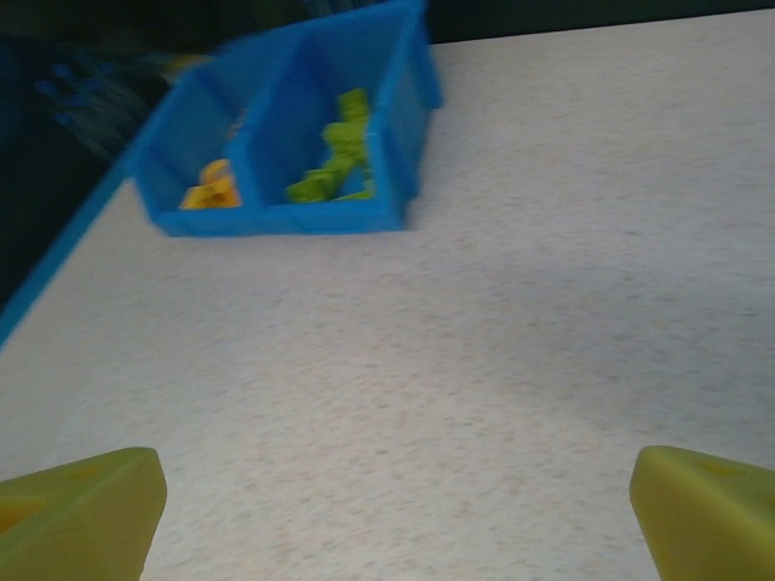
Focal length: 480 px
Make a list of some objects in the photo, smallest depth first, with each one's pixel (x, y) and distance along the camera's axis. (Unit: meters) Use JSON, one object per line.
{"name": "blue plastic bin", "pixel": [264, 104], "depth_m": 0.480}
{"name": "green plastic toy", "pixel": [317, 185], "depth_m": 0.514}
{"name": "green plastic toy", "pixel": [345, 138], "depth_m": 0.535}
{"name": "green plastic toy", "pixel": [339, 166], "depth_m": 0.536}
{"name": "green plastic toy", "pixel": [354, 105], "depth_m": 0.577}

